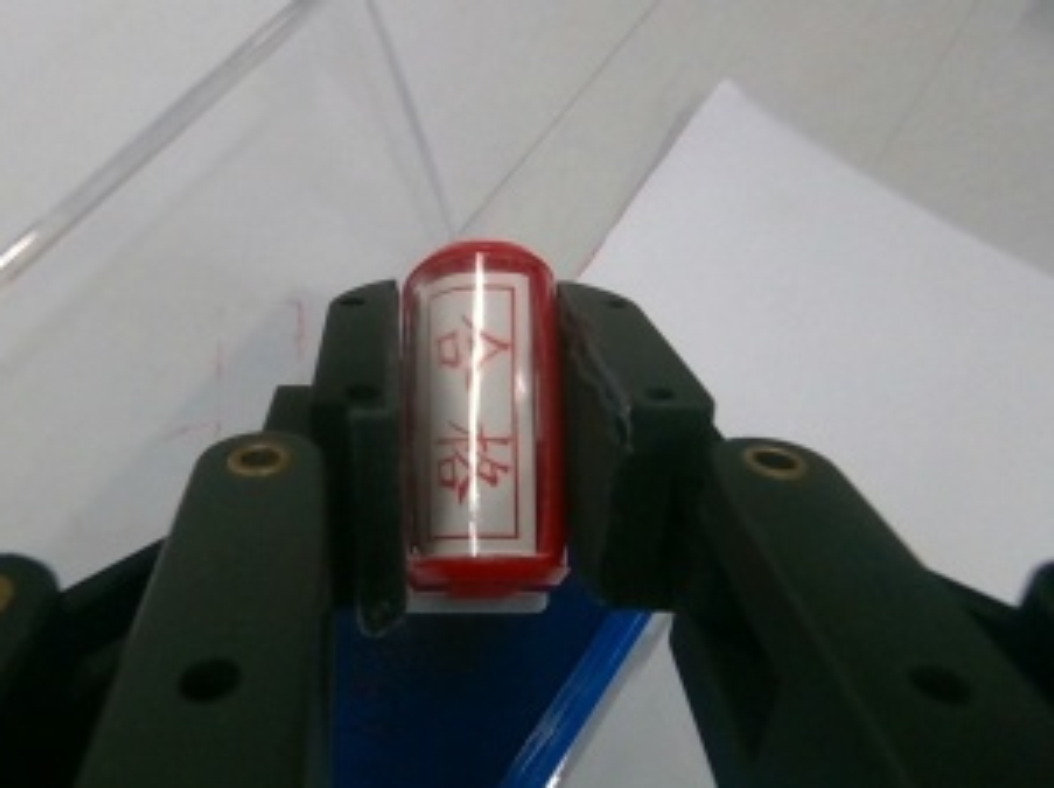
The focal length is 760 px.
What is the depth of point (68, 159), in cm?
23.9
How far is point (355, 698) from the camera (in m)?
0.163
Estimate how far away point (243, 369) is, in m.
0.209
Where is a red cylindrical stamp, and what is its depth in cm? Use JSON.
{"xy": [481, 425], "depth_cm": 10.1}
